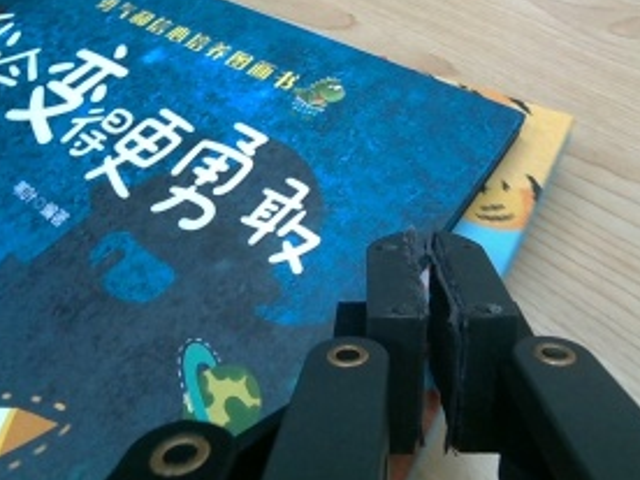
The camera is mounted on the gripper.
### How far is the point at 42,200 from me, looking through this camera in cm?
Approximately 12.9 cm.

### If you stretched a string from the point at 38,351 straight to the point at 295,98, how long would it be in cm?
Estimated: 9.1 cm.

### Of the two, the point at 295,98 and the point at 404,402, which is closest to the camera?
The point at 404,402 is nearer.

### Work out how far the point at 302,149 is from the point at 91,154. In cm, please.
Best guess: 5.6 cm.

### How much distance separates the camera from the point at 38,351 in cm?
Roughly 10.0 cm.

### Give me the depth of the point at 302,149. In cm, please.
13.1 cm.

### Could you estimate how far the point at 91,154 is from the camera in cm?
Estimated at 13.9 cm.

